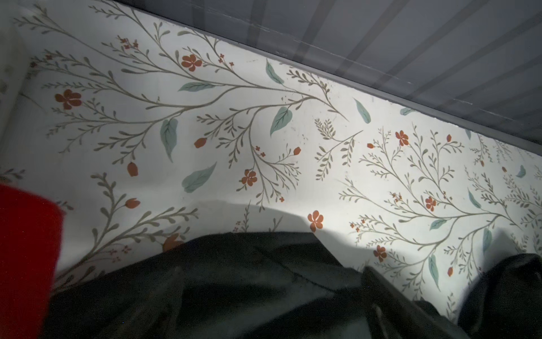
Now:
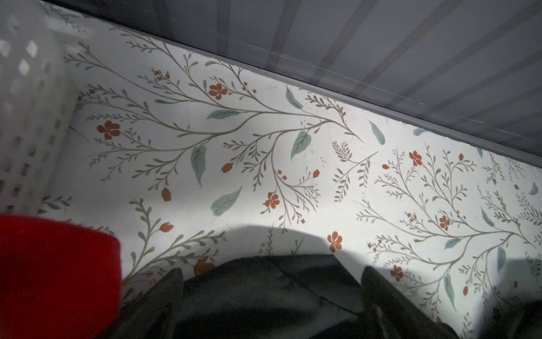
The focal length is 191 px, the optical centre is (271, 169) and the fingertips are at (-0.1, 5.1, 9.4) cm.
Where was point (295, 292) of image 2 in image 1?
[267, 268]
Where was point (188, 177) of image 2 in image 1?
[157, 151]
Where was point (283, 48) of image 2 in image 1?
[262, 20]
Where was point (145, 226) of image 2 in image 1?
[109, 202]
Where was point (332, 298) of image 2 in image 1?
[308, 275]
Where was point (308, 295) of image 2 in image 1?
[282, 271]
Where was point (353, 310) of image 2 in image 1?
[330, 287]
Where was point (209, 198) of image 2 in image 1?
[180, 174]
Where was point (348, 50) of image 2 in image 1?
[329, 21]
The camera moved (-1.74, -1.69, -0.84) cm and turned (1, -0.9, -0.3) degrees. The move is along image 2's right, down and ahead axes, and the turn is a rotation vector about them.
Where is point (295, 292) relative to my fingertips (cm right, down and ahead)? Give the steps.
Match in image 1: (267, 268)
Lens distortion: small
With the camera's turn undone = (267, 268) rotated by (-1, 0.9, 0.3) degrees = (269, 272)
Shift in x = 269 - 295 = -26 px
Pixels from centre = 269 - 271 = -2 px
Depth = (focal length * move right - pixels from centre * move ahead) / shift = (191 * (-1.74) - (-2) * (-0.84)) / (-26) = (-332.34 - 1.68) / (-26) = -334.02 / (-26) = 12.8 cm
Right of the camera ~ 1.6 cm
Down from the camera ~ 7.7 cm
Offset = (right, down, depth) - fingertips = (1.6, 7.7, 12.8) - (-0.1, 5.1, 9.4) = (1.7, 2.6, 3.4) cm
Is that point where the fingertips would close? no
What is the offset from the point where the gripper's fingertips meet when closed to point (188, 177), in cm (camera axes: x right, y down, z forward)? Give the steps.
Match in image 1: (157, 151)
Lens distortion: small
With the camera's turn undone = (157, 151) rotated by (-1, 0.9, 0.3) degrees = (161, 154)
Shift in x = 161 - 188 = -27 px
Pixels from centre = 161 - 271 = -110 px
Depth = (focal length * move right - pixels from centre * move ahead) / shift = (191 * (-1.74) - (-110) * (-0.84)) / (-27) = (-332.34 - 92.4) / (-27) = -424.74 / (-27) = 15.7 cm
Right of the camera = (x - centre x) * depth / focal length = (188 - 271) * 15.7 / 191 = -6.8 cm
Down from the camera = (y - centre y) * depth / focal length = (177 - 169) * 15.7 / 191 = 0.7 cm
Offset = (right, down, depth) - fingertips = (-6.8, 0.7, 15.7) - (-0.1, 5.1, 9.4) = (-6.7, -4.4, 6.3) cm
Is that point where the fingertips would close? no
